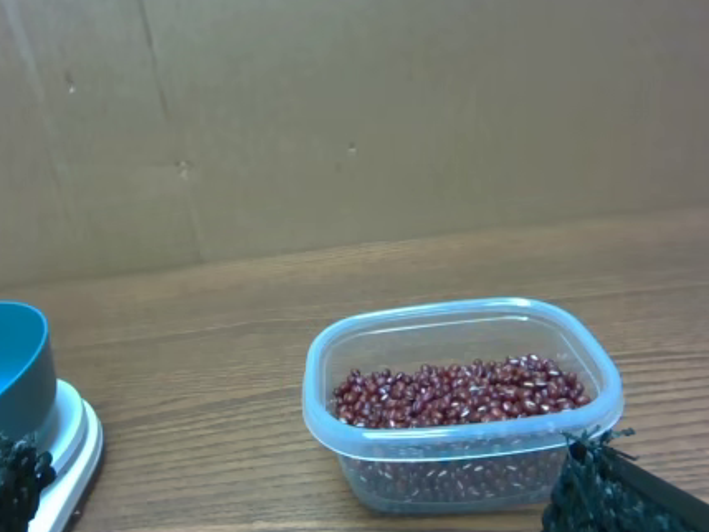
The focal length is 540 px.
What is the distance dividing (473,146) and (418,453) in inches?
16.60

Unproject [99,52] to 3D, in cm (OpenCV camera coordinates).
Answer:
(-26.6, -22.4, 53.5)

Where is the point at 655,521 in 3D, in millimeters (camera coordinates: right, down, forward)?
(40, 34, 75)

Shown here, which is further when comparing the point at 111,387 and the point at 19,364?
the point at 111,387

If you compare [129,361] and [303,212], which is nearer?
[129,361]

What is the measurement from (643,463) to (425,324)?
142 mm

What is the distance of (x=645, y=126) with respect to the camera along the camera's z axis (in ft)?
1.972

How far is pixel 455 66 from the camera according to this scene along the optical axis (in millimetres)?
563

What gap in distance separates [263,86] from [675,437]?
1.528 ft

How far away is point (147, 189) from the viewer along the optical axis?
599mm

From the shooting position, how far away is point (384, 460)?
0.255m

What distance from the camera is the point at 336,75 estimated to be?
0.560 m

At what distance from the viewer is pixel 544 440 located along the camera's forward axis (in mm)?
250

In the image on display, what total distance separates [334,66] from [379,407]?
1.237 feet

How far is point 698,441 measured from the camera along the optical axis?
32.6 cm

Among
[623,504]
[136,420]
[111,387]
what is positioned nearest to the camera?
[623,504]

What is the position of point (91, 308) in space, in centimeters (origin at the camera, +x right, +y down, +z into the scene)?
(-29.0, 4.6, 56.4)

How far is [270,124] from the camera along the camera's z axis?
22.73 inches

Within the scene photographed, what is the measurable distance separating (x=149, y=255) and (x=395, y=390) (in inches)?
16.49

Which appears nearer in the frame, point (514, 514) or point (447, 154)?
point (514, 514)

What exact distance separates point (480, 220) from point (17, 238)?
1.823 feet

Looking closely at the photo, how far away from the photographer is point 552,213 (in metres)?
0.638

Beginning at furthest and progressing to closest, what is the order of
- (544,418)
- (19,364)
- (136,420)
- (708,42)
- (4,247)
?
(4,247), (708,42), (136,420), (19,364), (544,418)
